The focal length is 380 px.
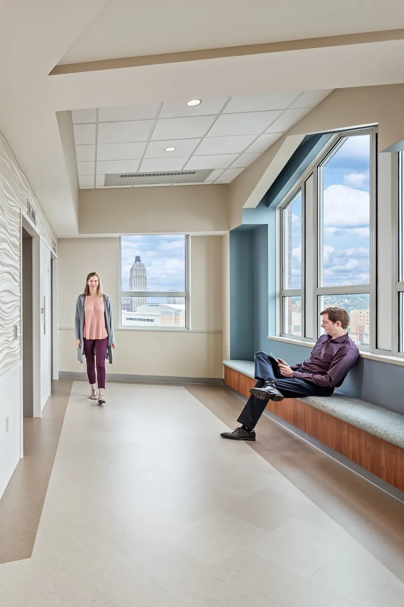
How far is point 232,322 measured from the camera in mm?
5727

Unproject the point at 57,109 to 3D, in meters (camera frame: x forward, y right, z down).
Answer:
(2.24, -0.84, -1.14)

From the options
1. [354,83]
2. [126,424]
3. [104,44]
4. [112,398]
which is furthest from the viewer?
[112,398]

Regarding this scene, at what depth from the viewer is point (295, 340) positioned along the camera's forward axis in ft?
14.9

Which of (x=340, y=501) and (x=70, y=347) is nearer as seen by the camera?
(x=340, y=501)

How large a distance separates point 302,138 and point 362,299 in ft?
5.49

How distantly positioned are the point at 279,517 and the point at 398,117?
2.54 meters

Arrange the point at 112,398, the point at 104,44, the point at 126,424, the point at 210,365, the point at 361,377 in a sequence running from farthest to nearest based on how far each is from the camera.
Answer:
the point at 210,365 > the point at 112,398 > the point at 126,424 > the point at 361,377 > the point at 104,44

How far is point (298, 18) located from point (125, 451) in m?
3.08

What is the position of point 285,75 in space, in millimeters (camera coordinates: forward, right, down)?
(2068, 453, -1228)

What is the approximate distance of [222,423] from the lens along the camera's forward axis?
13.1 feet

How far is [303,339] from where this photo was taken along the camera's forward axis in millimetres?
4570

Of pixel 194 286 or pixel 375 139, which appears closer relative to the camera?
pixel 375 139

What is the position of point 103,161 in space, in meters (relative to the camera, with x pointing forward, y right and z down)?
(4.63, -1.19, -1.72)

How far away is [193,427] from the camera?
3811mm

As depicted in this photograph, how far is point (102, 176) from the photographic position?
522 centimetres

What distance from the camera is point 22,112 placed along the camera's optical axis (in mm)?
2223

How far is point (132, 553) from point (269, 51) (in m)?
2.50

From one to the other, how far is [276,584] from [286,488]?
0.92 metres

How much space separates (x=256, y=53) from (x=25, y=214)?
2.31 m

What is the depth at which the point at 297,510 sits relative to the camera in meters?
2.25

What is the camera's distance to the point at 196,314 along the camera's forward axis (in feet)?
20.1

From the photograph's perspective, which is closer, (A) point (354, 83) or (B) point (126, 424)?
(A) point (354, 83)
